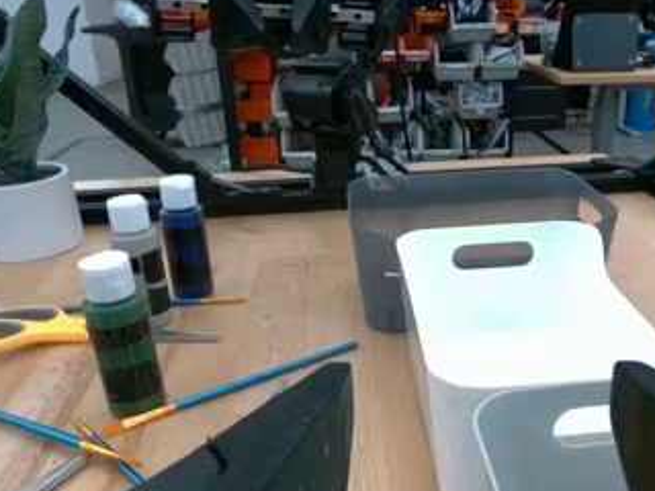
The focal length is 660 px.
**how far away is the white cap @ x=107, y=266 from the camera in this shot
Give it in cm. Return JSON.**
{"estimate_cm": 36.4}

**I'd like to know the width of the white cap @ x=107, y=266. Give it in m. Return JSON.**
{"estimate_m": 0.027}

